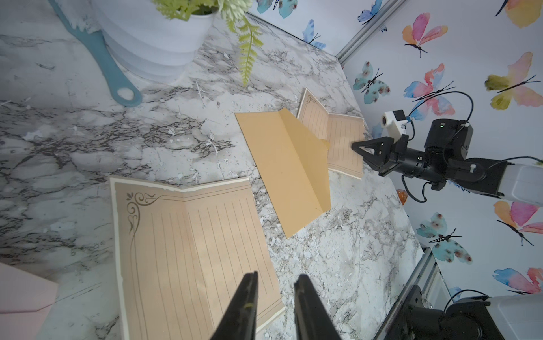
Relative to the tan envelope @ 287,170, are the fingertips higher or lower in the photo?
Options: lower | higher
lower
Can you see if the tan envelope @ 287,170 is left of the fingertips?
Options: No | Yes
No
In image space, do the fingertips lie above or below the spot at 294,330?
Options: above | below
above
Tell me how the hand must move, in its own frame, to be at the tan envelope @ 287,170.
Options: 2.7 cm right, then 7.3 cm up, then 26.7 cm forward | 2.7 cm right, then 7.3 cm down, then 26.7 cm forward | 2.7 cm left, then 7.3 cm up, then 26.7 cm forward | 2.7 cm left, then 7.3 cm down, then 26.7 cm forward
2.7 cm right, then 7.3 cm down, then 26.7 cm forward
